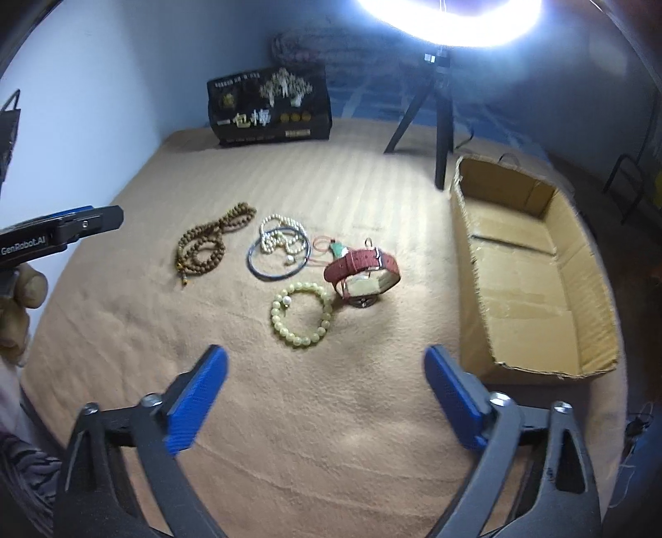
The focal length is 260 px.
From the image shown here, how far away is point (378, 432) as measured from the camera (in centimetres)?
16.9

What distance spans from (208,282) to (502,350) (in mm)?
309

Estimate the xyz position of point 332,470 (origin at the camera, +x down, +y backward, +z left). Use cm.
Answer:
(15.1, -15.4, -0.5)

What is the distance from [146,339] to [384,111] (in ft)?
2.24

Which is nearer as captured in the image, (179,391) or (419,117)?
(179,391)

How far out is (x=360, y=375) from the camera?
0.650 feet

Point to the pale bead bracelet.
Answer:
(301,313)

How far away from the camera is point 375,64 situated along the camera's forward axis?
77.0 centimetres

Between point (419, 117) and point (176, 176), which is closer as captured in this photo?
point (176, 176)

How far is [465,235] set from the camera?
20.1cm

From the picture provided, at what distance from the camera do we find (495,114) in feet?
1.93

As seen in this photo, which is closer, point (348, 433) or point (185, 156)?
point (348, 433)

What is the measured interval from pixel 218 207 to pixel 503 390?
41.1cm

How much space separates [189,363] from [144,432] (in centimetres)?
18.9

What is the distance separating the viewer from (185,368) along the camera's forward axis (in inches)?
8.26

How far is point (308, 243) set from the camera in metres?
0.28

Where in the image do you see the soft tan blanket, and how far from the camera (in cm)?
(331, 435), 17.2 cm

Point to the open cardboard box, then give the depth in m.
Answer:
[534,265], 0.233 m

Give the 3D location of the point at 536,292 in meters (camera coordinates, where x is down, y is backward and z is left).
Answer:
(0.020, -0.214, -0.236)

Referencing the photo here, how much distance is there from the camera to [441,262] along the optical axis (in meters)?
0.25
